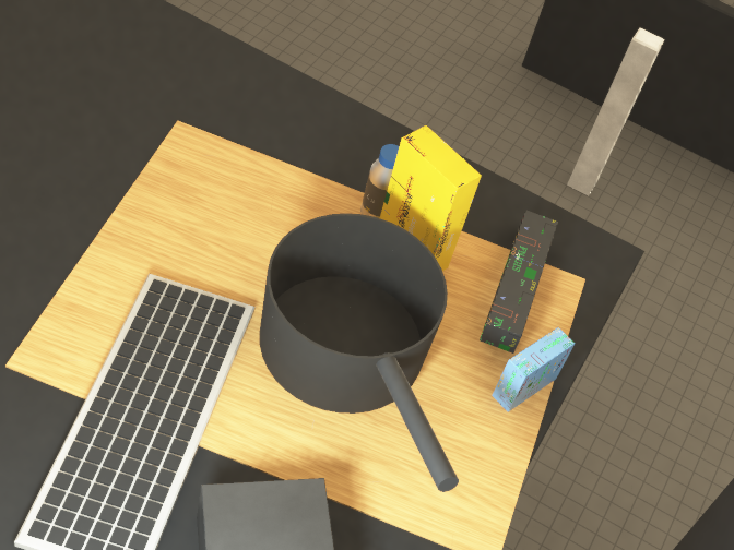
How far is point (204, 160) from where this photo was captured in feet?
5.035

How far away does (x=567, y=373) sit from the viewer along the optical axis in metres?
1.427

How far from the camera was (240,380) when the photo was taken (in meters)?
1.340

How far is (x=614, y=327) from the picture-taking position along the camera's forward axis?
2624 mm

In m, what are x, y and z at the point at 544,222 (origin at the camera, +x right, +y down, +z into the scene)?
(0.226, -0.068, 1.519)

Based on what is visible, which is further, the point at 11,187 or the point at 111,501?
the point at 11,187

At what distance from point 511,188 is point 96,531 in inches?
28.58

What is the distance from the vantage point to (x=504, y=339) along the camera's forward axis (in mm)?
1415

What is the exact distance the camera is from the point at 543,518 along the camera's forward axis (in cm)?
229.8

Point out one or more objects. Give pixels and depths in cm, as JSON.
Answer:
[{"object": "pot", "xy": [355, 312], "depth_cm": 142.1}, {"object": "box", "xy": [430, 192], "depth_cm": 138.1}, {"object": "keyboard", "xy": [140, 422], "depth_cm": 127.0}]

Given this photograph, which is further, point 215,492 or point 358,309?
point 358,309

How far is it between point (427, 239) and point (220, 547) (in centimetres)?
46.9

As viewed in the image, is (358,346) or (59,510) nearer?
(59,510)

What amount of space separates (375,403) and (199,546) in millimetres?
254

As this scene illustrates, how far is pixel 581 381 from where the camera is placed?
2.518 meters

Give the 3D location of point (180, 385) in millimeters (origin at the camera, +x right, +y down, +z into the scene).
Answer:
(-203, 121, 1303)

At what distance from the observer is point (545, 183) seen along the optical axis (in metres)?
2.864

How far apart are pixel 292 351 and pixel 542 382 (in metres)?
0.304
